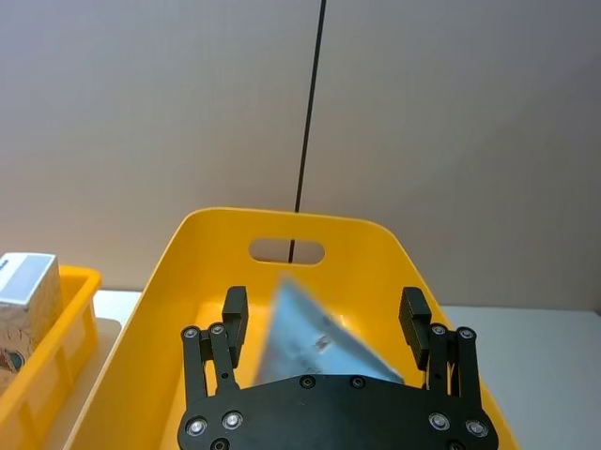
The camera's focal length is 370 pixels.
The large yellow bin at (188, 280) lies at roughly 14 inches from the camera.
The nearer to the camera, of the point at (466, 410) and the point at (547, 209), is the point at (466, 410).
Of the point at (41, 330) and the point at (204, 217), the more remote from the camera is the point at (204, 217).
